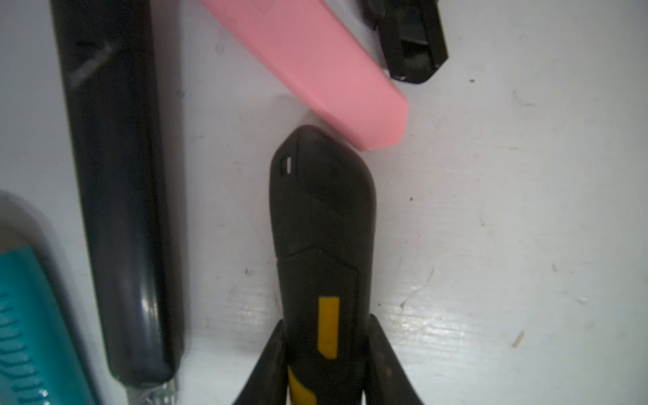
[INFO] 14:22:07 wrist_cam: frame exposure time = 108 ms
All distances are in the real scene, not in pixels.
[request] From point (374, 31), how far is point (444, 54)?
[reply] About 2.5 cm.
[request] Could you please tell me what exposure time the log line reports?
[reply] 108 ms
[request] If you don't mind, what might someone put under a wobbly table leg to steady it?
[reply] A folded piece of card
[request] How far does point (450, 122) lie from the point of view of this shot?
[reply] Roughly 8.4 cm.
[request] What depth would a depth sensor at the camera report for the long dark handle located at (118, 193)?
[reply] Estimated at 7.4 cm.
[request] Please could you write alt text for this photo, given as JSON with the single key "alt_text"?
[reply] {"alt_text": "Dark gripper fingers around a black and yellow handle on a scuffed white surface, with pink, teal and black objects nearby."}
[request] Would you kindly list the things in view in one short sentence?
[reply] A black handle with yellow accents, a long black handle, a pink object, a teal ridged object, a small black piece and dark gripper fingers are on or above a scuffed white surface.
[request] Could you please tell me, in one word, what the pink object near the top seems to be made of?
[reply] Plastic
